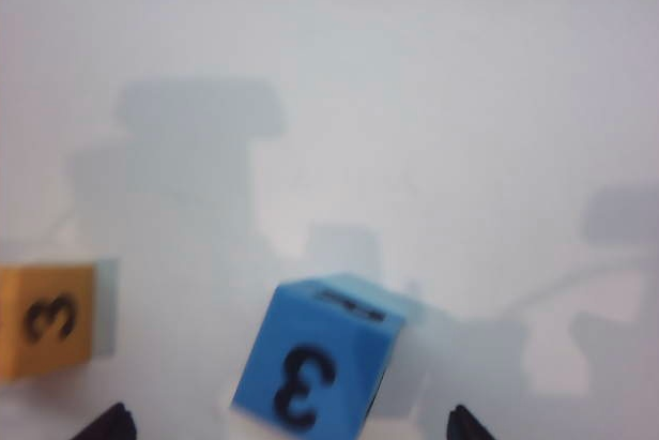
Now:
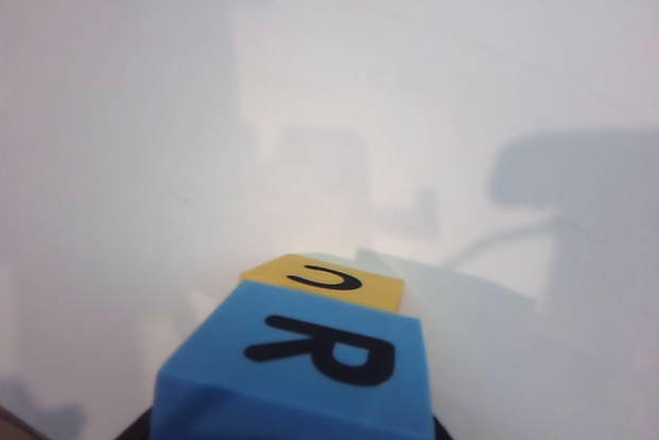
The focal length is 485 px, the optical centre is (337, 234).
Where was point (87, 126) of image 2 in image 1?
out of view
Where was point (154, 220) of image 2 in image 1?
out of view
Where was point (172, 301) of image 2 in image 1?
out of view
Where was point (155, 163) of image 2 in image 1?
out of view
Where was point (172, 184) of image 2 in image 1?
out of view
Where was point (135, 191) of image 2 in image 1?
out of view
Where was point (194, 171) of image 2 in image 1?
out of view
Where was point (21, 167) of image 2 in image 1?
out of view
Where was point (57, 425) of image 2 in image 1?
out of view
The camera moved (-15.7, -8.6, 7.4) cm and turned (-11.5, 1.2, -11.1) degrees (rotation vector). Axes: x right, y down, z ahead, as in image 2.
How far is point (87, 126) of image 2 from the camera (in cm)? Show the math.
Same point in image 1: out of view, so can't triangulate
Depth by eye: about 21.7 cm
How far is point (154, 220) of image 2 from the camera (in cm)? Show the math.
Same point in image 1: out of view, so can't triangulate
Depth by eye: about 21.4 cm
